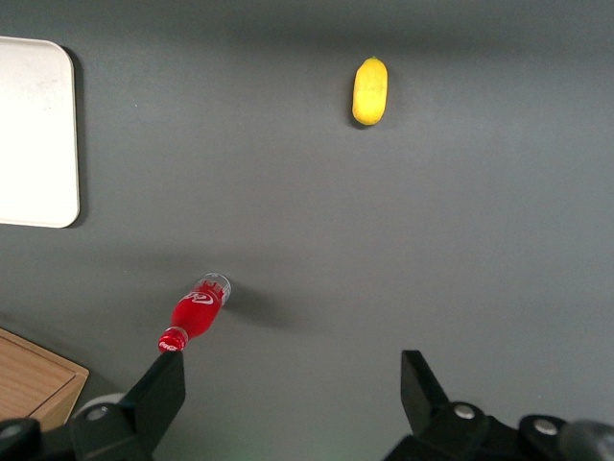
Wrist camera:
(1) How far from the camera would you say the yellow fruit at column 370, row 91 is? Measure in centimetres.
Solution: 49.2
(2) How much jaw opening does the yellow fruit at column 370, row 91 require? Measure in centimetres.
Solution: 4.7
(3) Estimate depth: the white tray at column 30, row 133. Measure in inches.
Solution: 21.6
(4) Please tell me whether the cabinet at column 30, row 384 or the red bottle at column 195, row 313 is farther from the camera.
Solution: cabinet
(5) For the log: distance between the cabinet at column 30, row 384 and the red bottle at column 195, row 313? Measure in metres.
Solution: 0.310
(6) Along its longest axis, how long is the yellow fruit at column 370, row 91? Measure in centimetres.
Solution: 9.0
